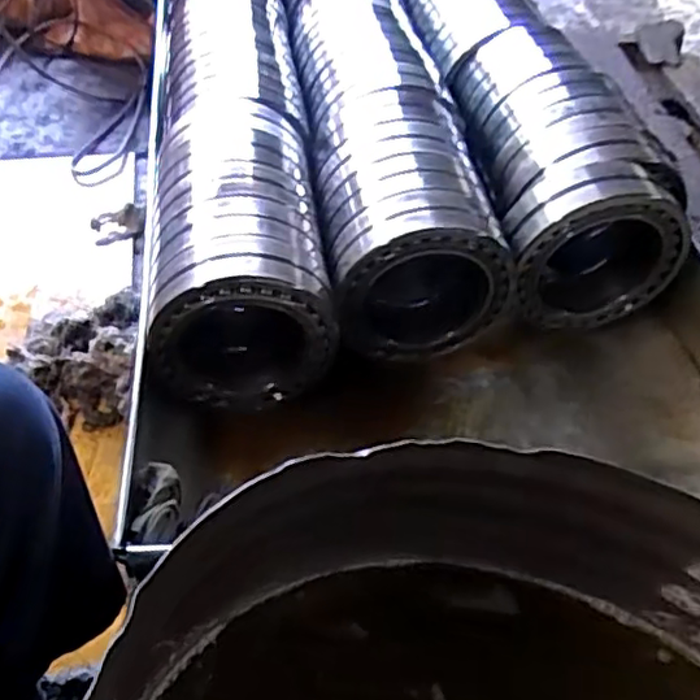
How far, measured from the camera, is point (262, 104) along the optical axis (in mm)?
967

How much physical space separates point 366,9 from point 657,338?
2.175ft

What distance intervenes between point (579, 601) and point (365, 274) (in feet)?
1.271

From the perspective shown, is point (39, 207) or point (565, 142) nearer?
point (565, 142)

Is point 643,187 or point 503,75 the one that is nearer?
point 643,187

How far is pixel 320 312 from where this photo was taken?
30.61 inches

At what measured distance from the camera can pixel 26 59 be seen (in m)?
1.678

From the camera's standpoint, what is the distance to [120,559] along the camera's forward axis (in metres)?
0.632

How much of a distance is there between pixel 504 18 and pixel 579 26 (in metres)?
0.866

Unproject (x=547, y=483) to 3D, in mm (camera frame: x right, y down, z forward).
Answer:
(145, 101, 587)

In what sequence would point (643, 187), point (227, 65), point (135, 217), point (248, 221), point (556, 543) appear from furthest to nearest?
1. point (135, 217)
2. point (227, 65)
3. point (643, 187)
4. point (248, 221)
5. point (556, 543)

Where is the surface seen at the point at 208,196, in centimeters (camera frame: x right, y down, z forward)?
(-16.6, -17.6, 84.7)

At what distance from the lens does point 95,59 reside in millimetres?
1744

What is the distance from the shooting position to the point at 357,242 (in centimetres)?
84.9

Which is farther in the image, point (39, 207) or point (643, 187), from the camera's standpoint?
point (39, 207)

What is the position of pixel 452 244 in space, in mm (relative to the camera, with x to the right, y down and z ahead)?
(103, -111, 814)

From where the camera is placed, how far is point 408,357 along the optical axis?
0.920 meters

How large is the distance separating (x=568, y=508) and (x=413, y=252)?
332mm

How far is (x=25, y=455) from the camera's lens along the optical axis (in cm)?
44.1

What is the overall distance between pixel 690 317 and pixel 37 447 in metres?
0.801

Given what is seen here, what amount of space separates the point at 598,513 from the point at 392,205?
0.399 meters

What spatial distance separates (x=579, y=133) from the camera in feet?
3.132

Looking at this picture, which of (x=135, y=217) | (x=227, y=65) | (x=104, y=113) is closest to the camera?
(x=227, y=65)
